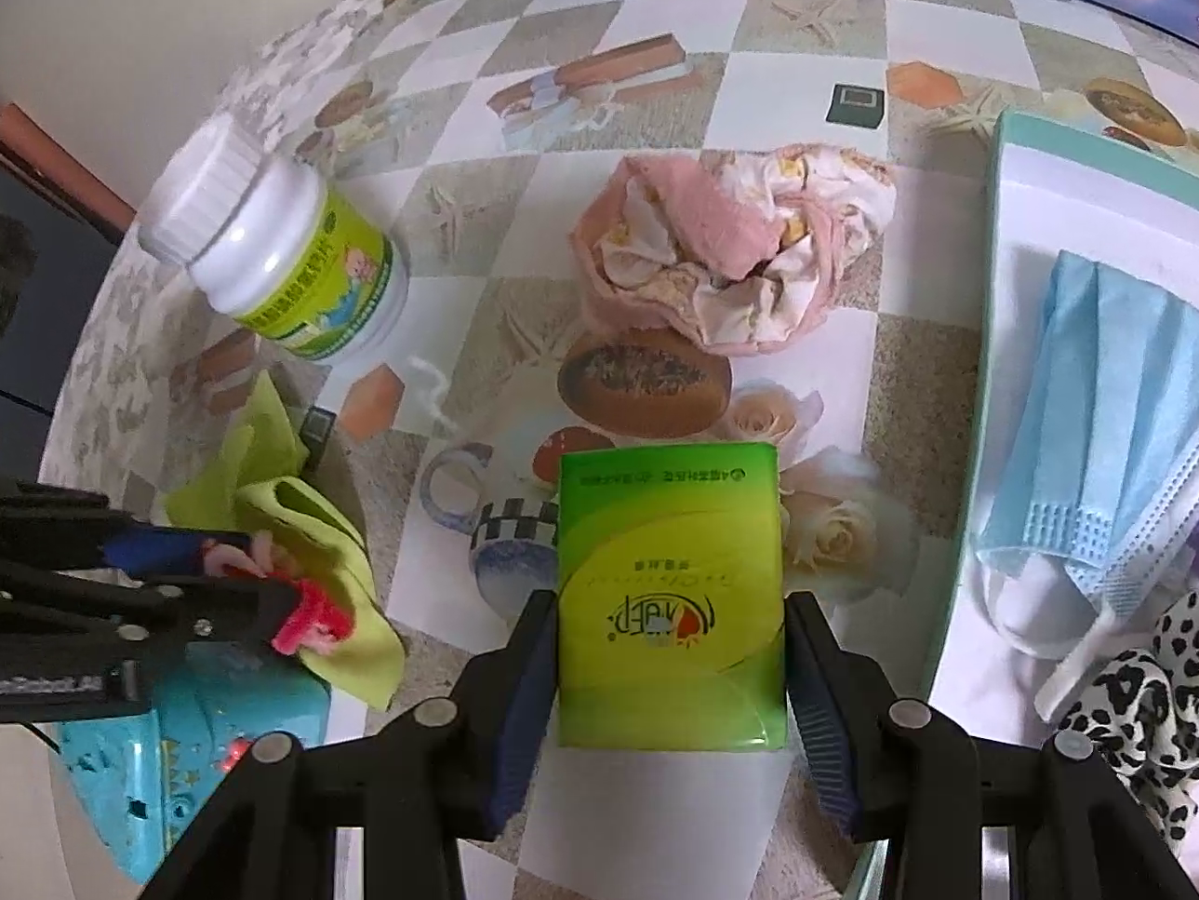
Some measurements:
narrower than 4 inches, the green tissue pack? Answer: Yes
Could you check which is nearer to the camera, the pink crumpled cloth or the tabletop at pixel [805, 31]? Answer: pink crumpled cloth
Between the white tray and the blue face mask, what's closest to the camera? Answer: blue face mask
